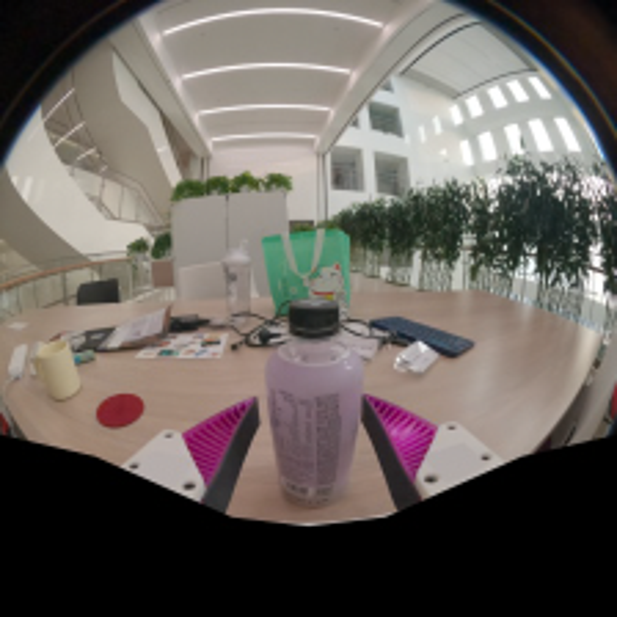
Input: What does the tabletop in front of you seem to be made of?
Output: Pale wood or wood laminate
Input: Need to know the nearer one: pixel (161, 395) or pixel (183, 373). Use a full sentence.
Output: Of the two, pixel (161, 395) and pixel (183, 373), the one nearest the camera is pixel (161, 395).
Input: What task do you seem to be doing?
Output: I seem to be grasping or placing a purple bottle with a black cap on the table.
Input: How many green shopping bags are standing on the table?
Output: One
